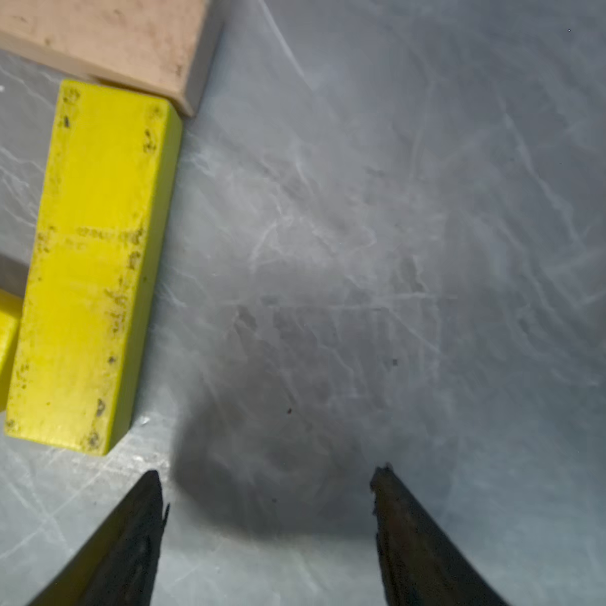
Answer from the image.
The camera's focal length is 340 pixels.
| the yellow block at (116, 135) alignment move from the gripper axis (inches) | 1.6 left, 3.3 up |
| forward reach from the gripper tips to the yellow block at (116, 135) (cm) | 3.3 |
